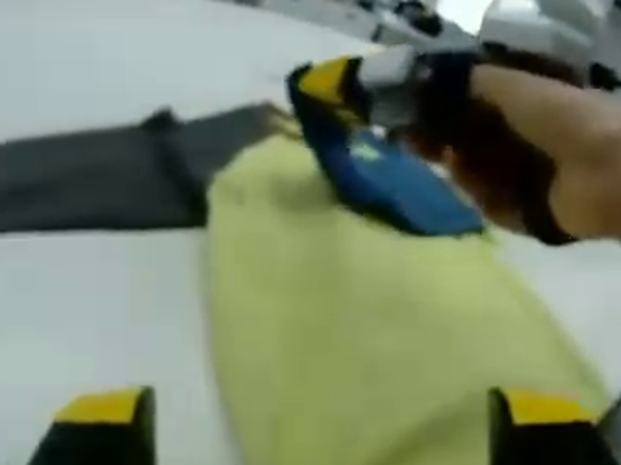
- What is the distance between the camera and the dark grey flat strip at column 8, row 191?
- About 8.5 inches.
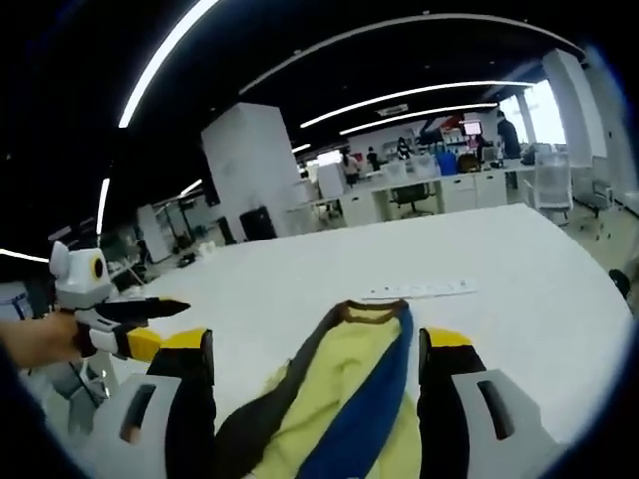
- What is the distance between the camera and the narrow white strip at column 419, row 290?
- About 17.4 inches.
